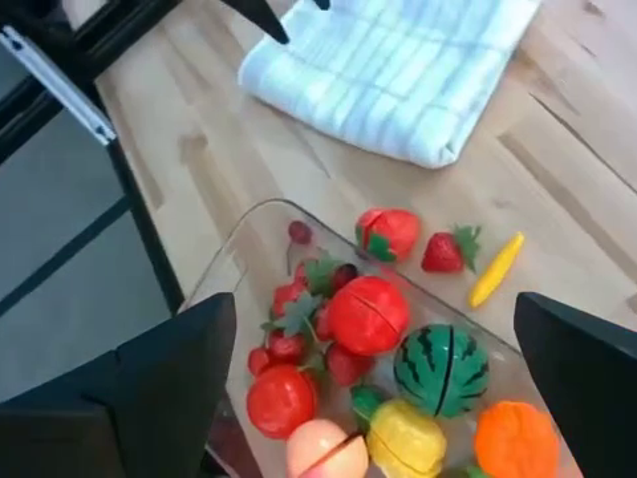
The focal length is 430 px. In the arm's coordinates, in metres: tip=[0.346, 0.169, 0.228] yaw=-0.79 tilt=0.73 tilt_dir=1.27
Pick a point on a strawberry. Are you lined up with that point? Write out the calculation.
Strawberry: at (453, 248)
Where the gripper would land, going straight down: (487, 342)
Error right in the picture ≈ -0.017 m
Error up in the picture ≈ 0.067 m
Picture right, in the arm's axes = (cos(yaw), sin(yaw)) = (cos(-0.79), sin(-0.79)) = (0.704, -0.710)
Picture up, in the arm's axes = (-sin(yaw), cos(yaw)) = (0.710, 0.704)
Move = error right × picture right + error up × picture up = -0.017 × (0.704, -0.710) + 0.067 × (0.710, 0.704) = (0.036, 0.059) m
Target = tip + move = (0.346, 0.169) + (0.036, 0.059) = (0.382, 0.228) m
Distance to move = √(0.036² + 0.059²) = 0.069 m
Lined up (within 0.02 m)? 0.069 ≥ 0.02, so no
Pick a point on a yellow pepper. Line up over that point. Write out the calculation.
Yellow pepper: at (496, 267)
Where the gripper would land, going straight down: (487, 342)
Error right in the picture ≈ 0.012 m
Error up in the picture ≈ 0.055 m
Picture right, in the arm's axes = (cos(yaw), sin(yaw)) = (cos(-0.79), sin(-0.79)) = (0.704, -0.710)
Picture up, in the arm's axes = (-sin(yaw), cos(yaw)) = (0.710, 0.704)
Move = error right × picture right + error up × picture up = 0.012 × (0.704, -0.710) + 0.055 × (0.710, 0.704) = (0.047, 0.030) m
Target = tip + move = (0.346, 0.169) + (0.047, 0.030) = (0.393, 0.199) m
Distance to move = √(0.047² + 0.030²) = 0.056 m
Lined up already (within 0.02 m)? 0.056 ≥ 0.02, so no
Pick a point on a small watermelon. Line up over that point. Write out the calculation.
Small watermelon: at (443, 369)
Where the gripper would land, going straight down: (487, 342)
Error right in the picture ≈ -0.020 m
Error up in the picture ≈ -0.018 m
Picture right, in the arm's axes = (cos(yaw), sin(yaw)) = (cos(-0.79), sin(-0.79)) = (0.704, -0.710)
Picture up, in the arm's axes = (-sin(yaw), cos(yaw)) = (0.710, 0.704)
Move = error right × picture right + error up × picture up = -0.020 × (0.704, -0.710) + (-0.018) × (0.710, 0.704) = (-0.027, 0.002) m
Target = tip + move = (0.346, 0.169) + (-0.027, 0.002) = (0.319, 0.171) m
Distance to move = √((-0.027)² + 0.002²) = 0.027 m
Lined up already (within 0.02 m)? 0.027 ≥ 0.02, so no
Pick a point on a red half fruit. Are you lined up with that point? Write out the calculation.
Red half fruit: at (386, 233)
Where the gripper would land, going straight down: (487, 342)
Error right in the picture ≈ -0.063 m
Error up in the picture ≈ 0.080 m
Picture right, in the arm's axes = (cos(yaw), sin(yaw)) = (cos(-0.79), sin(-0.79)) = (0.704, -0.710)
Picture up, in the arm's axes = (-sin(yaw), cos(yaw)) = (0.710, 0.704)
Move = error right × picture right + error up × picture up = -0.063 × (0.704, -0.710) + 0.080 × (0.710, 0.704) = (0.012, 0.101) m
Target = tip + move = (0.346, 0.169) + (0.012, 0.101) = (0.358, 0.270) m
Distance to move = √(0.012² + 0.101²) = 0.102 m
Lined up (within 0.02 m)? 0.102 ≥ 0.02, so no
